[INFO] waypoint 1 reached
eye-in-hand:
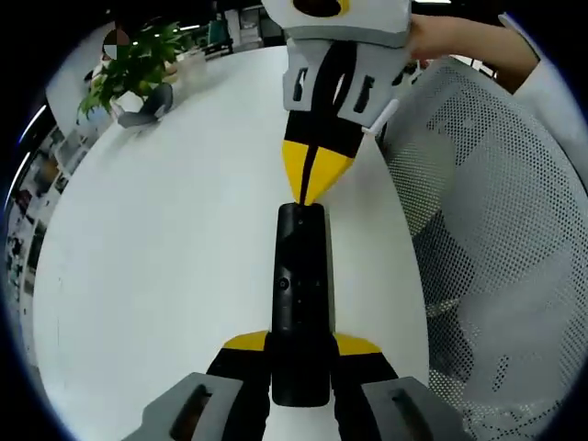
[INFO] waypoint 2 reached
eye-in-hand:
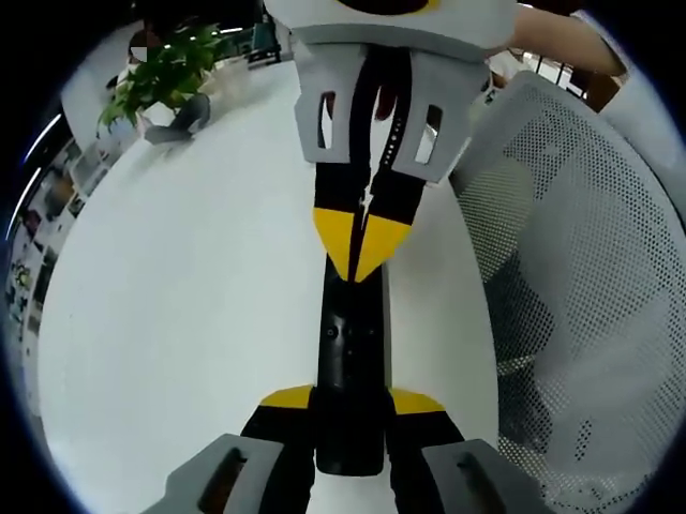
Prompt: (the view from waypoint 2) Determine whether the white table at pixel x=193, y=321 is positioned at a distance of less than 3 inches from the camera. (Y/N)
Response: N

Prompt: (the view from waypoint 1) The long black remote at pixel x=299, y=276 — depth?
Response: 4.9 inches

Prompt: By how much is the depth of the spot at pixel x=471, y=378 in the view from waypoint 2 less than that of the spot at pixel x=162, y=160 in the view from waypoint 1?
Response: 4.1 inches

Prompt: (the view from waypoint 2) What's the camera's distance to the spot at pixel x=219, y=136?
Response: 11.9 inches

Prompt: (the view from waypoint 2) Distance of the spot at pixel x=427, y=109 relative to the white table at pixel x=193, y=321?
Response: 8.1 inches

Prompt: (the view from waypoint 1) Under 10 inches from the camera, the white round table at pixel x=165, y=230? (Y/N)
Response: Y

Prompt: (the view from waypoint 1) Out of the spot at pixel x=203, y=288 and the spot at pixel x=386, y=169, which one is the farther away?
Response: the spot at pixel x=386, y=169

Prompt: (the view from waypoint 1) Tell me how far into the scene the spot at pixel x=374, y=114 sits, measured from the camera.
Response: 3.8 inches

